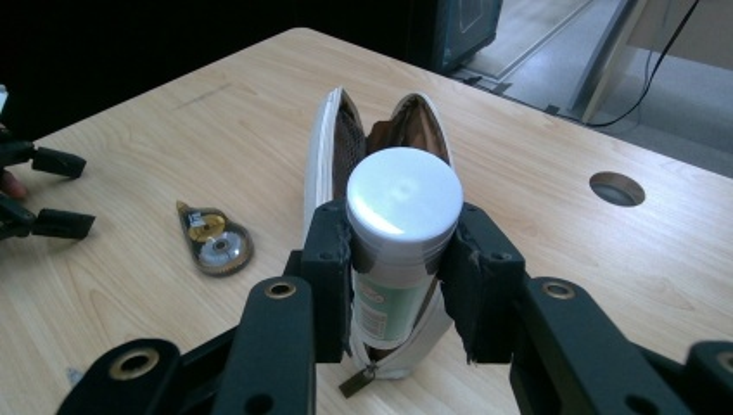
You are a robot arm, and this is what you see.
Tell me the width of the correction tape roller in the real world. 0.042 metres
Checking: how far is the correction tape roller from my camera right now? 0.319 metres
